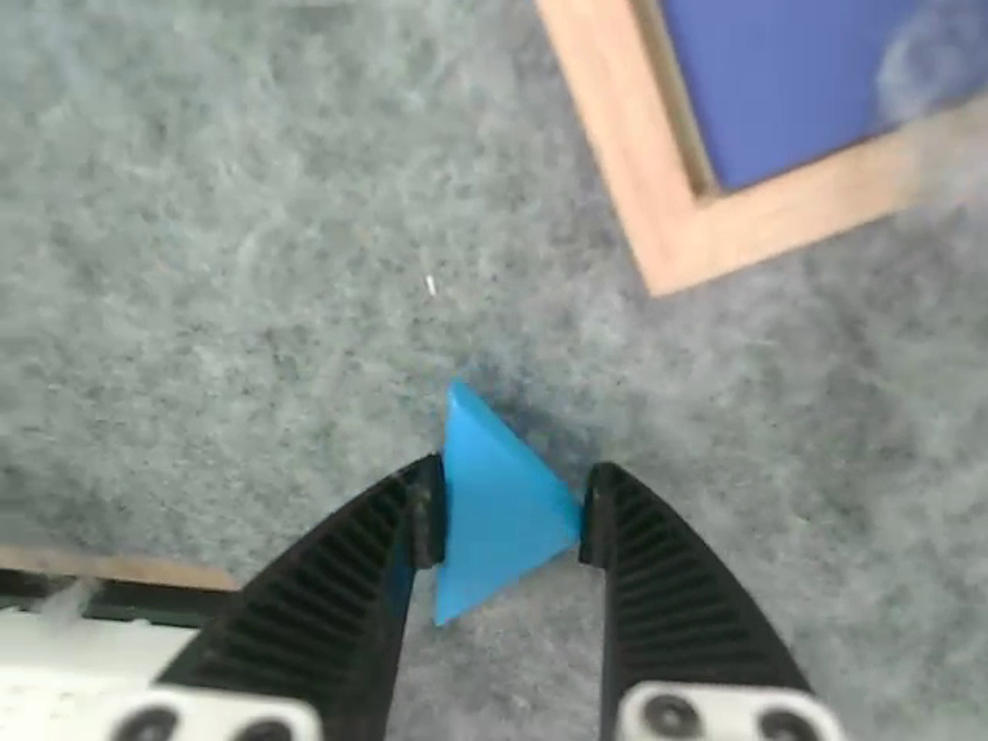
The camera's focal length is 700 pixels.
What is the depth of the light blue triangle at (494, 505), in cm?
10.9
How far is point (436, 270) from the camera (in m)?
0.105
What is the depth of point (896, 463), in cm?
11.7
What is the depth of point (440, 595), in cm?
12.5
